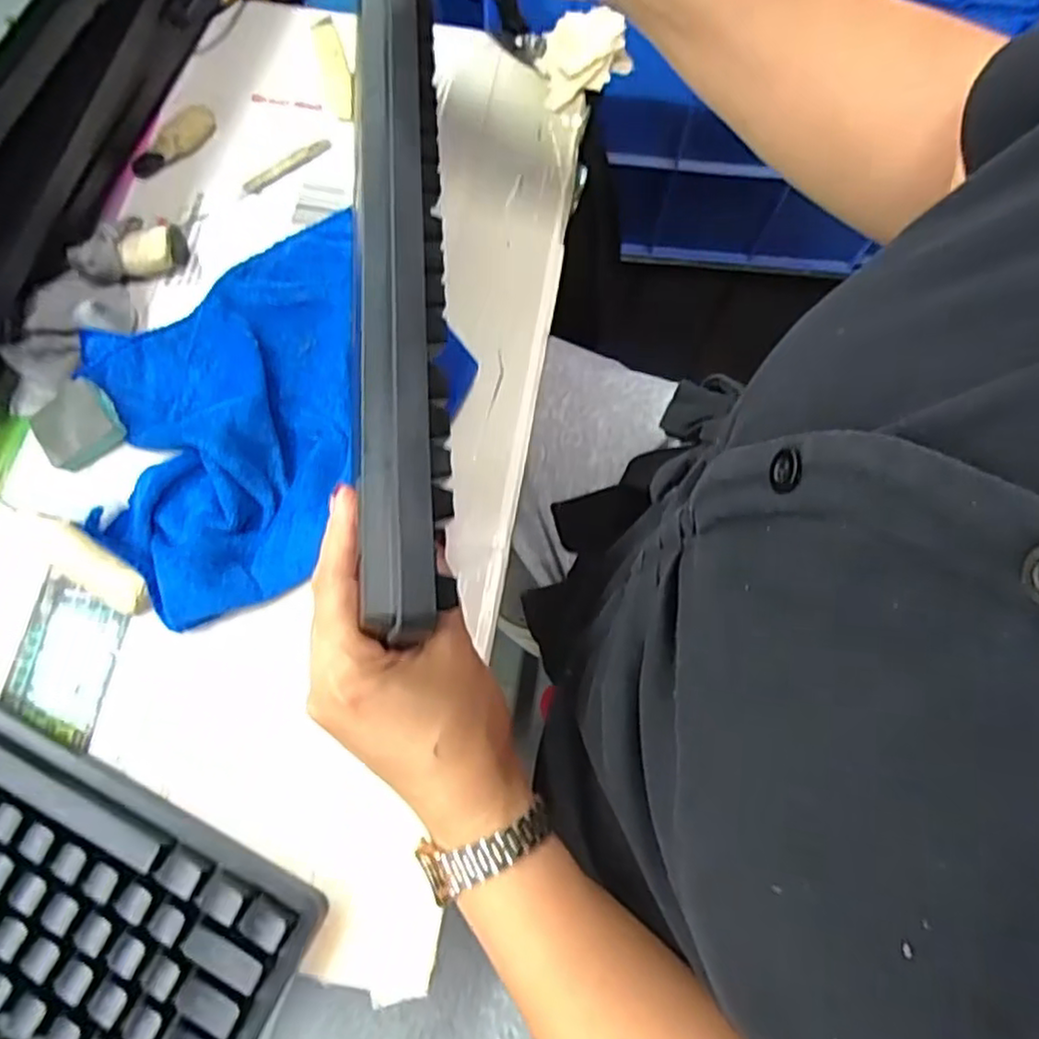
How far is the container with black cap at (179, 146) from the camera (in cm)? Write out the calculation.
Opposite edges: (135, 177), (211, 110)
True size: about 7.1 cm
Size in pixels = sqrt((211 - 135)^2 + (177 - 110)^2) = 101 px
Focal length: about 690 px
Distance = focal length * true size / size in pixels = 690 * 7.1 / 101 = 48.5 cm
